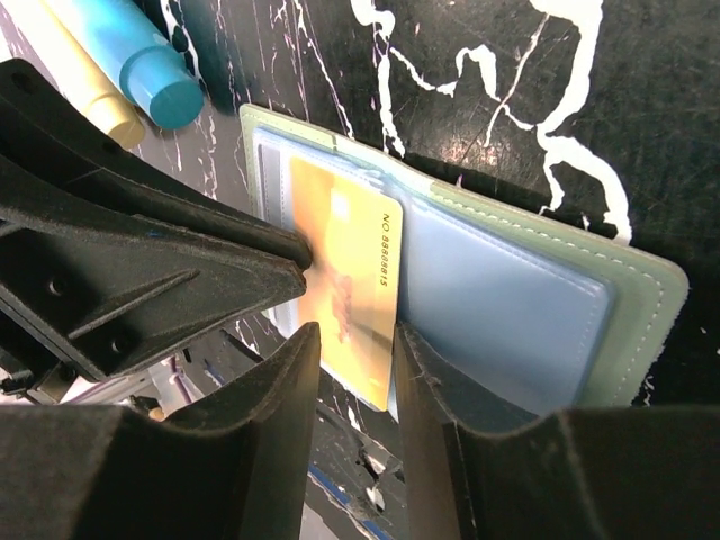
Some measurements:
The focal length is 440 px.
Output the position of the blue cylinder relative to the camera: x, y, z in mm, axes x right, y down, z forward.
(-94, -92, 183)
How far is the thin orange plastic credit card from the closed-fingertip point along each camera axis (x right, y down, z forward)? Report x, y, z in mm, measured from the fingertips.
(-1, -36, -8)
